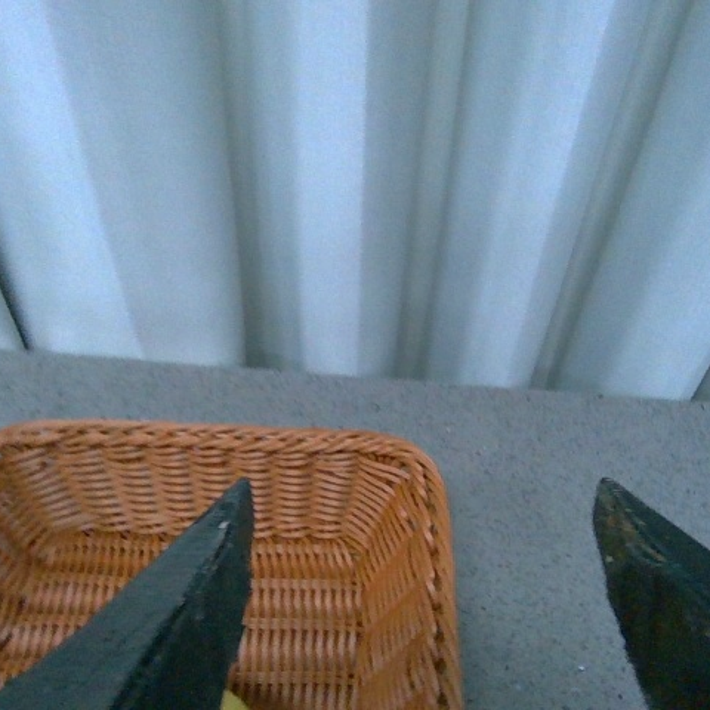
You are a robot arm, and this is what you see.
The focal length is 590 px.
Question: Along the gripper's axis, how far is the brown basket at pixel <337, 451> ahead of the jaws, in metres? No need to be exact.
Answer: I'd say 0.17 metres.

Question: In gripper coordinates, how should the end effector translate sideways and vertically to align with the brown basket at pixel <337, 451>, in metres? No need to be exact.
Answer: Go 0.02 metres left and 0.13 metres down.

